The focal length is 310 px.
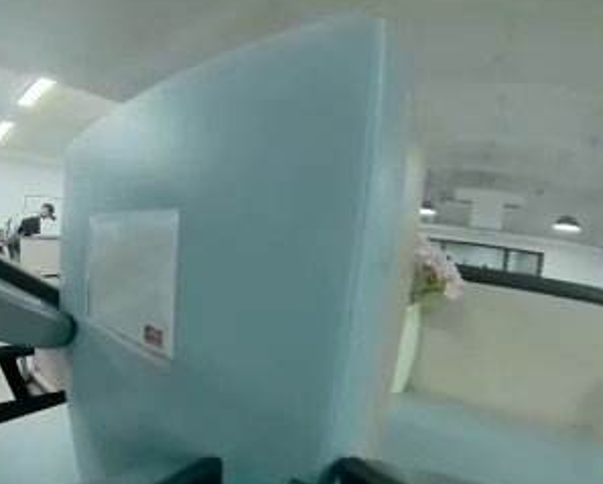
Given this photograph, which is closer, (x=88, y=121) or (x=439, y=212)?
(x=88, y=121)

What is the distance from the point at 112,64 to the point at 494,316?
2.83 m

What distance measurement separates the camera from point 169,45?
2331mm

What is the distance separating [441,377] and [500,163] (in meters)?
5.93

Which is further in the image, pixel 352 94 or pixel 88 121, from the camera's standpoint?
pixel 88 121

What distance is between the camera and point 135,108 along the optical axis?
0.449 ft

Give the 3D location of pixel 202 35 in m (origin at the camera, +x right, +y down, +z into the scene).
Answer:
(-0.856, -1.897, 2.511)

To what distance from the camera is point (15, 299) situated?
12.3 centimetres

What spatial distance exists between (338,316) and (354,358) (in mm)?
16

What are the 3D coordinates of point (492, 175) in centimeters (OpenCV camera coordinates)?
(368.0, -138.6, 551.7)

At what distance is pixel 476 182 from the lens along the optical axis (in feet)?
18.56

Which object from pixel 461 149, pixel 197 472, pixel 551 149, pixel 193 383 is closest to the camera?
pixel 197 472

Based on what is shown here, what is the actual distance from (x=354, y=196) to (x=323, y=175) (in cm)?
1.2

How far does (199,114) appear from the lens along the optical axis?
118 millimetres

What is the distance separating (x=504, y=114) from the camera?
387.7 centimetres

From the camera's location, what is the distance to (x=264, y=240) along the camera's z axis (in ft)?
0.33

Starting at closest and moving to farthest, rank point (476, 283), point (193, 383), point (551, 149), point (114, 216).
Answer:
1. point (193, 383)
2. point (114, 216)
3. point (476, 283)
4. point (551, 149)

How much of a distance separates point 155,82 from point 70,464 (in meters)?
2.85

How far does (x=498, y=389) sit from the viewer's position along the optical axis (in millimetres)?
487

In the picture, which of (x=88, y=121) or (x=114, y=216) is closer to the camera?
(x=114, y=216)

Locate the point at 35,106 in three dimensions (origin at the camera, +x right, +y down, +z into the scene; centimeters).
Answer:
(-394.5, -226.2, 365.2)

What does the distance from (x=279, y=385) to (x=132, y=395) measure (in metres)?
0.08

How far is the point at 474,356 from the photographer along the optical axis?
1.693ft
